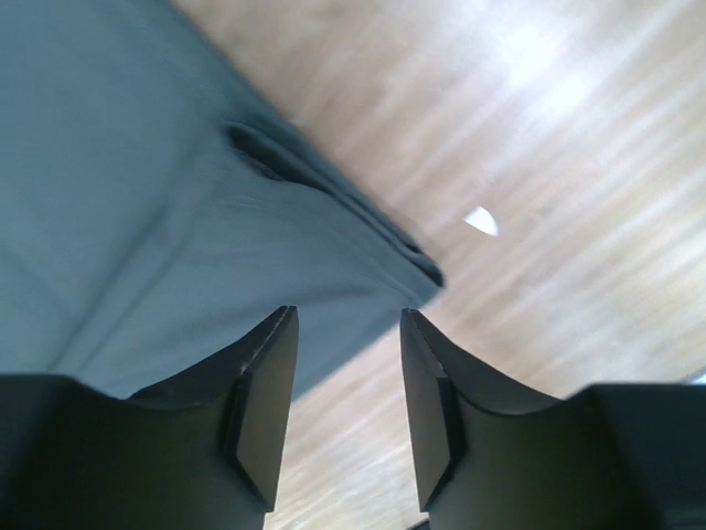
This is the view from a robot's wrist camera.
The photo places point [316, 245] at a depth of 19.7 cm.
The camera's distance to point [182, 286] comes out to 21.1 cm.
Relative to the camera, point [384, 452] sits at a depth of 27.5 cm.
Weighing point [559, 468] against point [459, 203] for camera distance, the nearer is point [559, 468].
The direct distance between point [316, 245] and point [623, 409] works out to 16.9 cm.
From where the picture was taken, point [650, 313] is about 21.3 cm away.
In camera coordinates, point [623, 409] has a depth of 3.4 cm.
